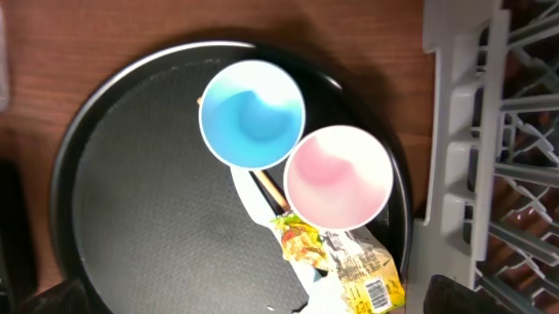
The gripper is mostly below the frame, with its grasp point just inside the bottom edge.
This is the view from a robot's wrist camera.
The round black tray at (x=193, y=288), left or right of the fingertips, and how much? No need to be exact. Don't use digits.
=> left by seven centimetres
What is the fingertip distance to the light-blue cup at (x=252, y=116)? No need to be exact. Don't use digits.
=> twenty-four centimetres
Forward gap along the approach axis between gripper tips and the round black tray at (x=193, y=288)? No need to be exact. Don't use digits.
=> twenty-one centimetres
